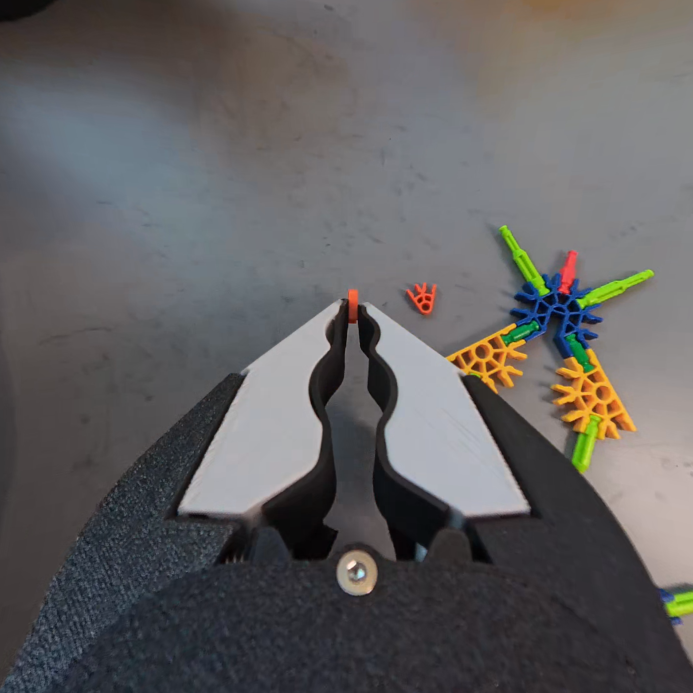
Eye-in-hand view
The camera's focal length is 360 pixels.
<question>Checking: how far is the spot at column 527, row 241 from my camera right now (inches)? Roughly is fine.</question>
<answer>7 inches</answer>
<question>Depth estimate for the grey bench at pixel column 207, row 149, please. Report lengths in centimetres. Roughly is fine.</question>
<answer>18 centimetres</answer>
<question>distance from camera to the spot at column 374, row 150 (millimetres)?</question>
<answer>179 millimetres</answer>
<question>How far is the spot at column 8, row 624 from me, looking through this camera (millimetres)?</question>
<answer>152 millimetres</answer>
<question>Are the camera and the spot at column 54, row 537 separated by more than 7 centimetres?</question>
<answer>Yes</answer>
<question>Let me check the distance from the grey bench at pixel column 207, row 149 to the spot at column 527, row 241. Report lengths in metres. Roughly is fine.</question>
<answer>0.17 metres</answer>
